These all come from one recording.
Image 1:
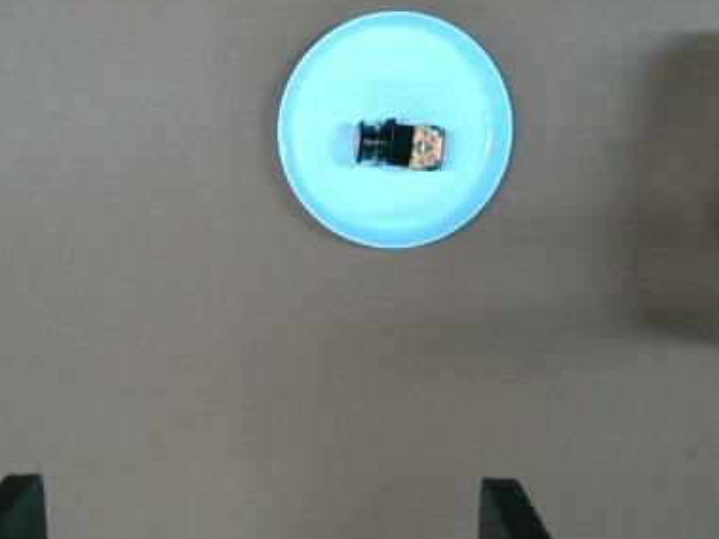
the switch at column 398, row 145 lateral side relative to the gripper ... right
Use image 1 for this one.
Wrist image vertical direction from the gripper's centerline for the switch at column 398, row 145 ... up
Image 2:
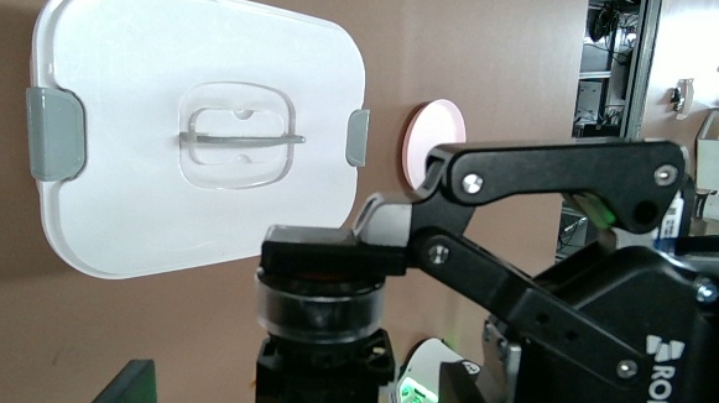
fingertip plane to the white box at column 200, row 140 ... 233 millimetres
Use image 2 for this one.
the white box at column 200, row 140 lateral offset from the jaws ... left 93 millimetres
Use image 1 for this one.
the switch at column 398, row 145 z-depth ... 572 millimetres
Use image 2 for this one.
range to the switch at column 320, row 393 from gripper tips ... 14 millimetres
